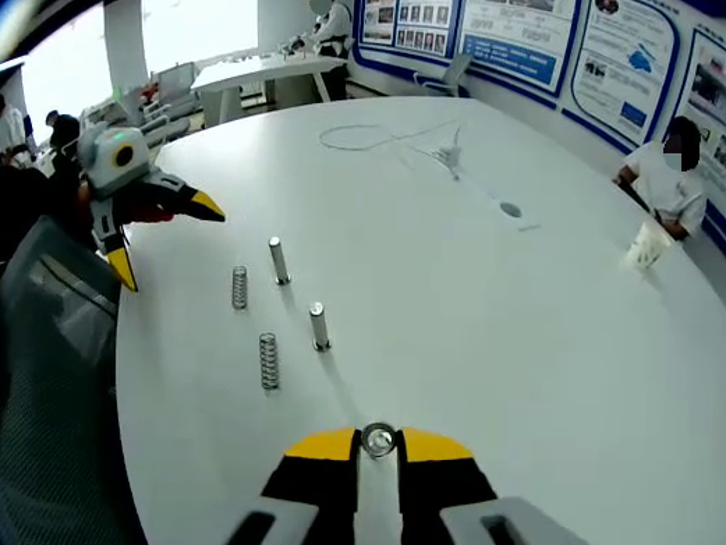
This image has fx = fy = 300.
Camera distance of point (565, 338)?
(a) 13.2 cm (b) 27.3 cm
b
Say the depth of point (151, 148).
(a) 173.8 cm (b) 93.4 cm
a
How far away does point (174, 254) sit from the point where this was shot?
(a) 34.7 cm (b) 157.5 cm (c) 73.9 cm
a
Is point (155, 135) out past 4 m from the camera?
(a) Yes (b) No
b
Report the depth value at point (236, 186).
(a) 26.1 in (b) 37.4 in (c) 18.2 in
c
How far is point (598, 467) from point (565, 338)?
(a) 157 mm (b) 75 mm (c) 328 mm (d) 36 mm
a
